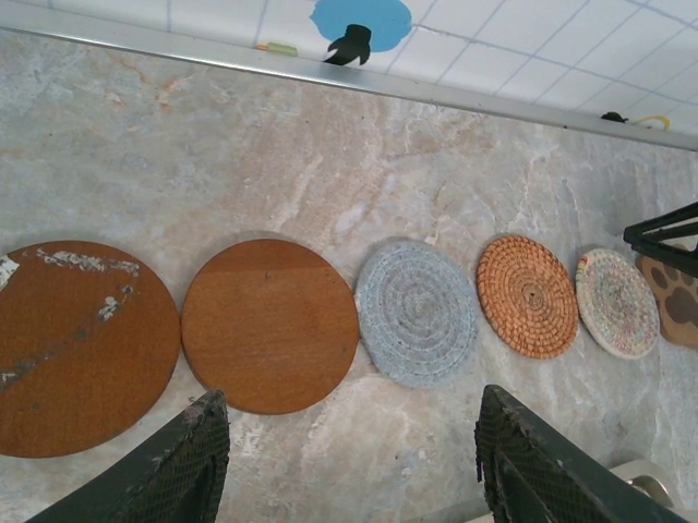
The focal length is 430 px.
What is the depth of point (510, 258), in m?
0.366
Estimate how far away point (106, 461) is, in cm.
21.4
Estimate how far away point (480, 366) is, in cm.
32.1
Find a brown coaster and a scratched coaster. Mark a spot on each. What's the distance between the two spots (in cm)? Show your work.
Brown coaster: pixel (269, 321), depth ≈ 25.9 cm
Scratched coaster: pixel (91, 320), depth ≈ 22.2 cm
Gap across the image ≈ 8.7 cm
Depth gap = 25.9 - 22.2 = 3.7 cm
Total distance = sqrt(gap across the image^2 + depth gap^2) = sqrt(8.7^2 + 3.7^2) = 9.5 cm
